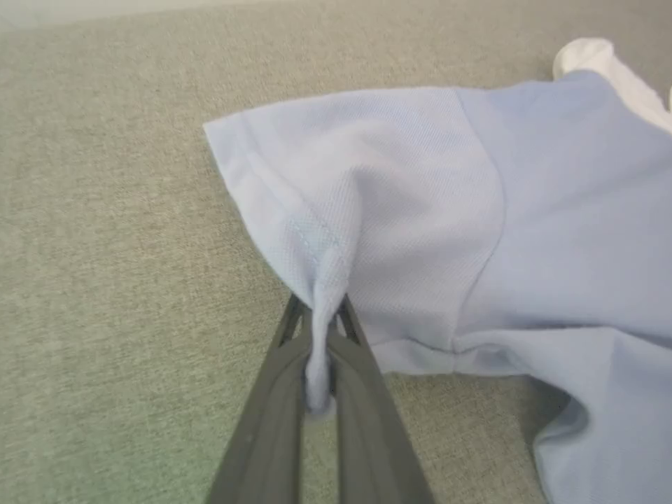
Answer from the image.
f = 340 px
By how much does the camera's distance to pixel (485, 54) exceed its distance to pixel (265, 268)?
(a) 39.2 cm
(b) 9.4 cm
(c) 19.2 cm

b

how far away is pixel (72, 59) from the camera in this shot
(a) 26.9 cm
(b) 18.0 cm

b

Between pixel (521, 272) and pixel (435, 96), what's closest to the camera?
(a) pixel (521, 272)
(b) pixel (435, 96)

a

